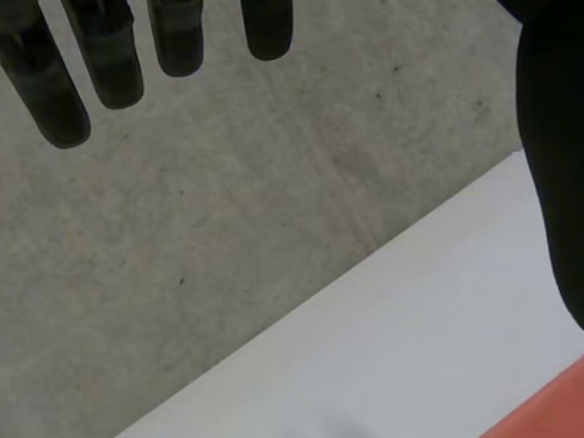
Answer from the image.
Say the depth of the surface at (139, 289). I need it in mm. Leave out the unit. 604
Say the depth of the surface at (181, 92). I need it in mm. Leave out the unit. 618
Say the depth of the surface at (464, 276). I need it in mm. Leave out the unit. 441
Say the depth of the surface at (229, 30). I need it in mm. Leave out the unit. 632
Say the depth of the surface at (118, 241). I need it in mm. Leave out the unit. 598
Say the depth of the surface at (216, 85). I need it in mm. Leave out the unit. 628
